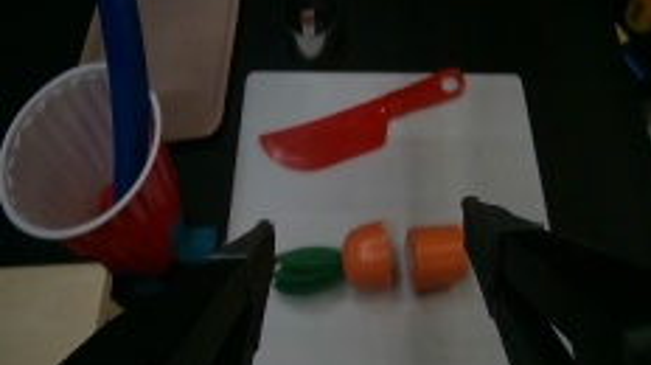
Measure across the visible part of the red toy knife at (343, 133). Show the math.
True size ≈ 17.5 cm
Endpoints: (272, 159), (462, 91)
Apparent size = √((462 − 272)² + (159 − 91)²) = 202 px
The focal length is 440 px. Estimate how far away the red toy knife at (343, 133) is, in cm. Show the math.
Distance from the camera = focal length × true size ÷ apparent size = 440 × 17.5 ÷ 202 = 38.1 cm
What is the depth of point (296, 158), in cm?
37.1
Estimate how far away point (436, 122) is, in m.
0.389
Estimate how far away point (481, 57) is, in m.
0.418
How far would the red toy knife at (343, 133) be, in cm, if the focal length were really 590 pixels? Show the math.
Distance from the camera = focal length × true size ÷ apparent size = 590 × 17.5 ÷ 202 = 51.1 cm
